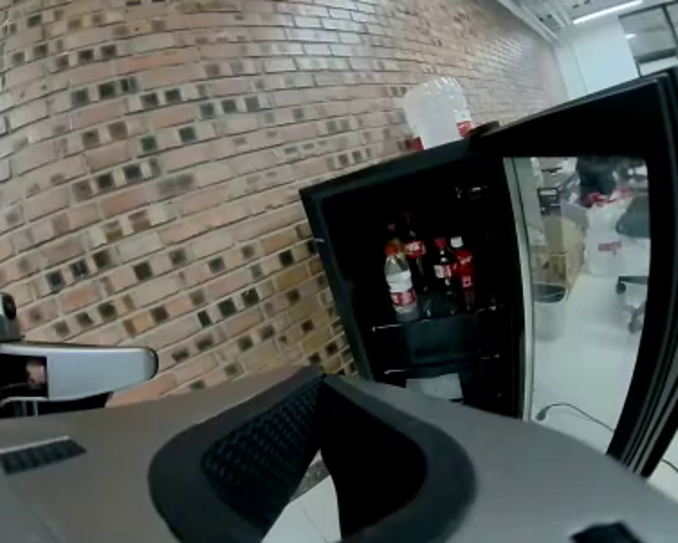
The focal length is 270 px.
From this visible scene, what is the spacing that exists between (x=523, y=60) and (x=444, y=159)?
322.4 cm

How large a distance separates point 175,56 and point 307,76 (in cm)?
43.8

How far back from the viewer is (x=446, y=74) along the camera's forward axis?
124.2 centimetres

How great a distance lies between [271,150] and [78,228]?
573mm

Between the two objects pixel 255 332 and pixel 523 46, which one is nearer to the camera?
pixel 255 332

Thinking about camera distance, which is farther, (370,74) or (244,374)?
(370,74)

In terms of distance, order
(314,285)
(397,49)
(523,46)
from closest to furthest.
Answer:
(314,285)
(397,49)
(523,46)

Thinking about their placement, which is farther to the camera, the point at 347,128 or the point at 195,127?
the point at 347,128

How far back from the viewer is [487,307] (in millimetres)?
632

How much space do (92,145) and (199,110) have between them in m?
0.30

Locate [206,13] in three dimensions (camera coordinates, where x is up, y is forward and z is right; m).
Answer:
(0.788, 0.557, -0.410)

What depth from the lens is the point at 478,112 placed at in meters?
1.45

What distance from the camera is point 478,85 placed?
146.6 centimetres

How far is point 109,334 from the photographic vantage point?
56.3 cm

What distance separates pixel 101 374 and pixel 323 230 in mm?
453

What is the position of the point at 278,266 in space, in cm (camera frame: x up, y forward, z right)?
(1.5, 81.4, -18.3)

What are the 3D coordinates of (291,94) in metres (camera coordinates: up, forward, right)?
(0.574, 0.762, -0.153)

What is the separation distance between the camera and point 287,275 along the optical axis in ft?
2.73

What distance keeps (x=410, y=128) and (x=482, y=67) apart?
116.9 cm

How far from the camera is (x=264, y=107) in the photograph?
0.72m

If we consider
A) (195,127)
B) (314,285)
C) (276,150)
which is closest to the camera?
(195,127)

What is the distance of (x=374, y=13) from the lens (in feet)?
3.01

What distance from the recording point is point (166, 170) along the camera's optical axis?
1.958 feet
